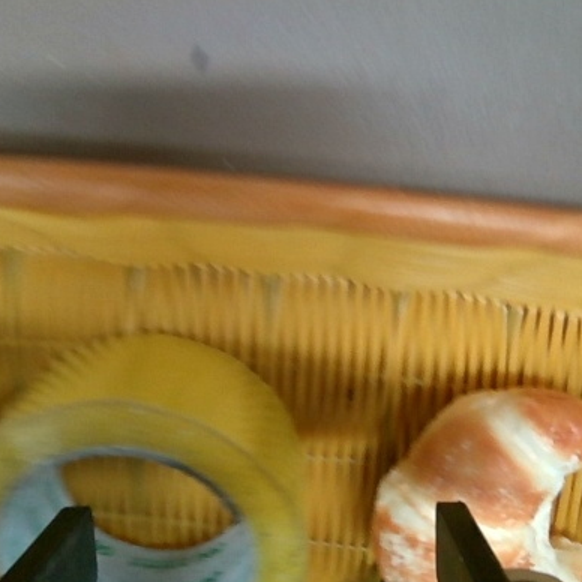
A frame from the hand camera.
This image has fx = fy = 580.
Question: left or right to line up w/ the croissant seen at (489, 471)?
A. left
B. right
Answer: B

Question: left or right to line up w/ the roll seen at (129, 422)?
A. right
B. left
Answer: B

Question: Determine the axial distance between the fingertips and the croissant seen at (489, 471). (in centimetres)
Answer: 1.7 centimetres

